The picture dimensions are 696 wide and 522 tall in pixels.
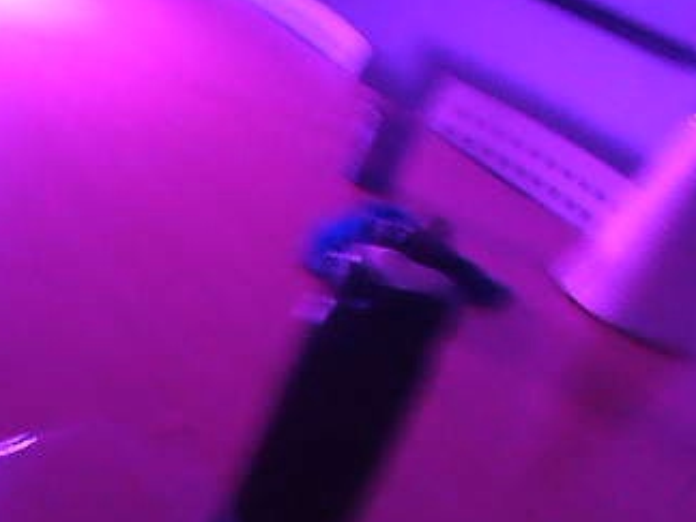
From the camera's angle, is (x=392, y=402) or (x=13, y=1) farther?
(x=13, y=1)

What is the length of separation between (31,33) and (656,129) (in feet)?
3.948

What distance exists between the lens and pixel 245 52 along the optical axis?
158.2cm

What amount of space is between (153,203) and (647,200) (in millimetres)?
535

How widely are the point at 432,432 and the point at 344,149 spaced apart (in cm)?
62.6

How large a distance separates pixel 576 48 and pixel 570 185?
0.642m

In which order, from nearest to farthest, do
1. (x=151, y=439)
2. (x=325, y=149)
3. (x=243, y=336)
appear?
(x=151, y=439)
(x=243, y=336)
(x=325, y=149)

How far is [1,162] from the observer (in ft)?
2.911

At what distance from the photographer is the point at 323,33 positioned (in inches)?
74.67

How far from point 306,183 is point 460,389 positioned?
39.1 cm

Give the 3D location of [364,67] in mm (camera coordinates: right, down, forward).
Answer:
(29, -352, 1768)

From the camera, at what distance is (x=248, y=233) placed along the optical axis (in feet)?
3.115

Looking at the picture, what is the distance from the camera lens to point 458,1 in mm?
2314

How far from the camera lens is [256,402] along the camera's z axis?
69.4 centimetres

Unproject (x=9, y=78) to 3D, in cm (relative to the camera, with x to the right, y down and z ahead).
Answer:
(-39.1, -21.1, 109.5)

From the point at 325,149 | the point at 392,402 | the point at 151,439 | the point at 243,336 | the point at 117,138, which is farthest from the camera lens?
the point at 325,149

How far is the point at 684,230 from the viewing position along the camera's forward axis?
1.068 meters

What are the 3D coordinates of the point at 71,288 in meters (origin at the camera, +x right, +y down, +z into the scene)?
(-0.212, 0.022, 0.738)

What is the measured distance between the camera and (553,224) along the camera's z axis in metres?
1.348

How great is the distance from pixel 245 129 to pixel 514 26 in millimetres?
1139

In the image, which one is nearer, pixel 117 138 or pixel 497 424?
pixel 497 424

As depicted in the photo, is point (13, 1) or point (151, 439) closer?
point (151, 439)

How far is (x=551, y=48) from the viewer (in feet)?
6.937
